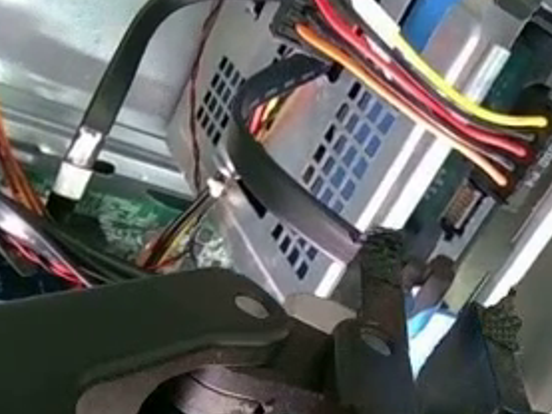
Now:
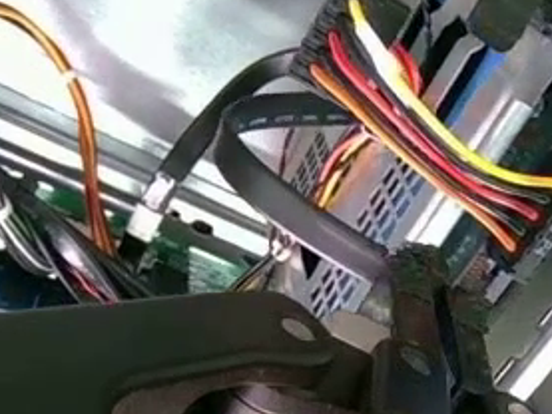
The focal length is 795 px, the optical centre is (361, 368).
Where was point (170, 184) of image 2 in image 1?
[96, 138]
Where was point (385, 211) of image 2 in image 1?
[349, 149]
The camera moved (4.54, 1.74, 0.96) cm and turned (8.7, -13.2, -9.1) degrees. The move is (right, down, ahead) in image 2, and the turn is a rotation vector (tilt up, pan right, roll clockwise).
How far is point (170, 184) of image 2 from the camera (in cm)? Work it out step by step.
Same point in image 1: (96, 138)
Lens distortion: small
Corrected for the turn = (96, 138) rotated by (-8.7, 13.2, 9.1) degrees = (320, 249)
Parallax in x = 320 - 170 = 150 px
Pixels from centre = 320 - 361 = -41 px
Depth = (focal length · move right - pixels from centre · move ahead) / parallax = (795 · 4.54 - (-41) · 0.96) / 150 = (3609.3 - (-39.36)) / 150 = 3648.66 / 150 = 24.3 cm
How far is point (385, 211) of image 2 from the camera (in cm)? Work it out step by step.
Same point in image 1: (349, 149)
Lens distortion: small
Corrected for the turn = (349, 149) rotated by (-8.7, 13.2, 9.1) degrees = (558, 286)
Parallax in x = 558 - 385 = 173 px
Pixels from centre = 558 - 361 = 197 px
Depth = (focal length · move right - pixels from centre · move ahead) / parallax = (795 · 4.54 - 197 · 0.96) / 173 = (3609.3 - 189.12) / 173 = 3420.18 / 173 = 19.8 cm
